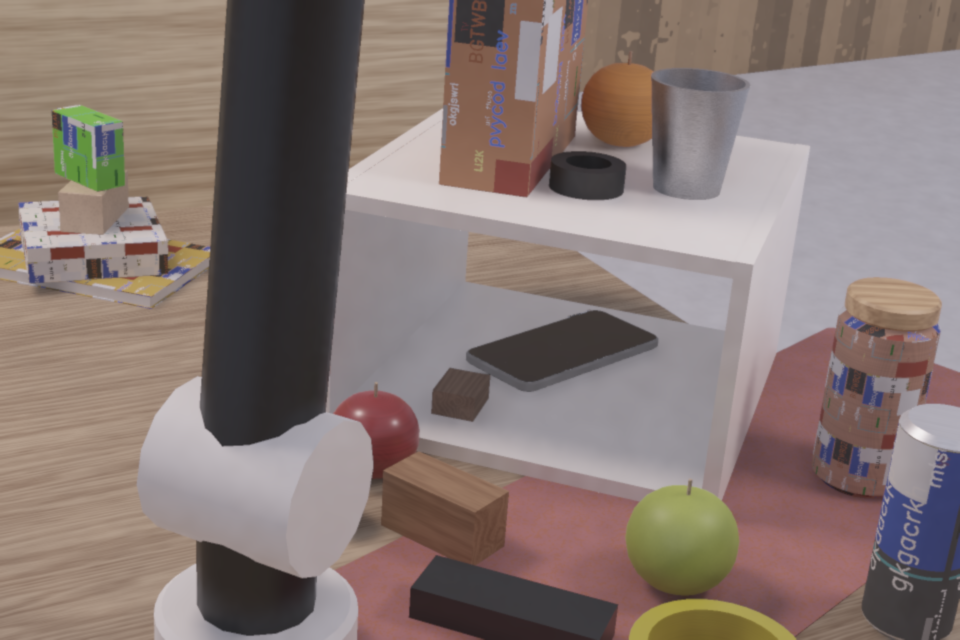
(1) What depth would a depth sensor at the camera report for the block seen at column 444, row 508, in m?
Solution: 0.865 meters
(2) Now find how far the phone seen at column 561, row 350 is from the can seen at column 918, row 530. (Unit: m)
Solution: 0.387 meters
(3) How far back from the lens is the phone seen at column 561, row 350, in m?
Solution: 1.123 meters
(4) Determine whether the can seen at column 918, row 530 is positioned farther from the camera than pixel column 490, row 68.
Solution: No
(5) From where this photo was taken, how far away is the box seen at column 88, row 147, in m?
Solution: 1.205 meters
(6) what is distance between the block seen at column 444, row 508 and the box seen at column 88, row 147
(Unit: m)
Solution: 0.530 meters
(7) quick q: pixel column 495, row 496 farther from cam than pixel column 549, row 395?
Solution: No
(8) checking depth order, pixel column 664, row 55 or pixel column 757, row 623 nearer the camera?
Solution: Pixel column 757, row 623
